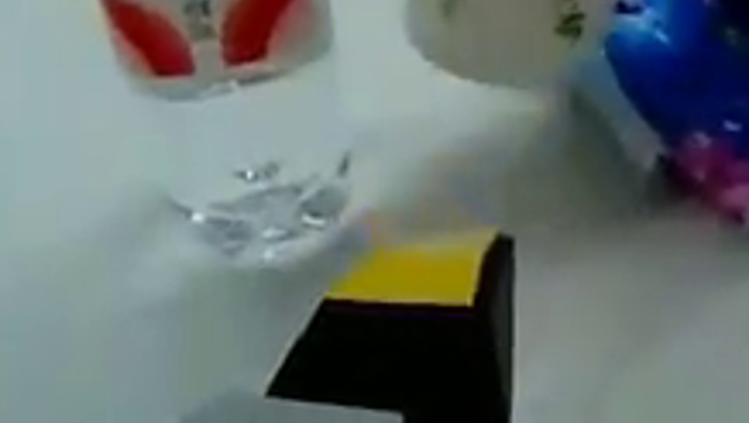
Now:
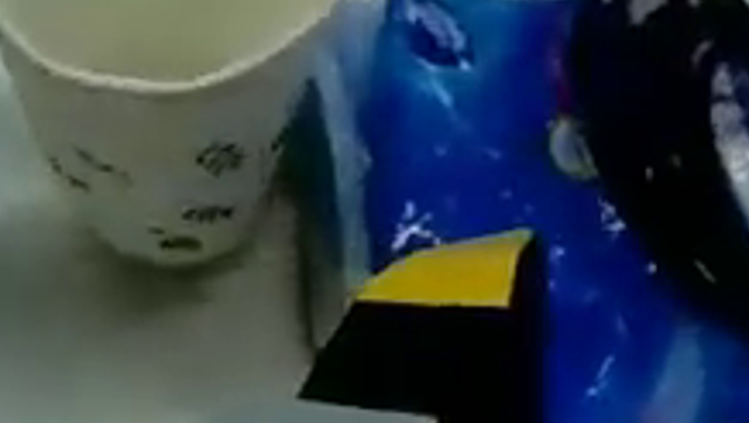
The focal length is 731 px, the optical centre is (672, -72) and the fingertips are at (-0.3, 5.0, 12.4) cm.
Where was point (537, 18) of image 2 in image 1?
out of view
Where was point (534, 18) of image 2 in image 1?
out of view
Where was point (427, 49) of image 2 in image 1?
[623, 10]
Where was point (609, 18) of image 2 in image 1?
out of view
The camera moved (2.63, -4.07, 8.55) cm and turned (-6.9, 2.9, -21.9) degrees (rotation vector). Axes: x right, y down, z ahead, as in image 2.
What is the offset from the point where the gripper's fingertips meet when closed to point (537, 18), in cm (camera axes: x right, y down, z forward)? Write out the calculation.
In image 1: out of view, so can't triangulate
Estimated depth: about 18.7 cm
Right of the camera = (x - centre x) * depth / focal length = (537 - 672) * 18.7 / 731 = -3.5 cm
Down from the camera = (y - centre y) * depth / focal length = (18 - (-72)) * 18.7 / 731 = 2.3 cm
Offset = (right, down, depth) - fingertips = (-3.5, 2.3, 18.7) - (-0.3, 5.0, 12.4) = (-3.2, -2.7, 6.3) cm
Between the fingers? no
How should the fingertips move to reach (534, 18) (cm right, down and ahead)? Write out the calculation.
In image 1: out of view, so can't triangulate
Estimated depth: about 18.7 cm
Right of the camera = (x - centre x) * depth / focal length = (534 - 672) * 18.7 / 731 = -3.5 cm
Down from the camera = (y - centre y) * depth / focal length = (18 - (-72)) * 18.7 / 731 = 2.3 cm
Offset = (right, down, depth) - fingertips = (-3.5, 2.3, 18.7) - (-0.3, 5.0, 12.4) = (-3.2, -2.7, 6.3) cm
Between the fingers? no
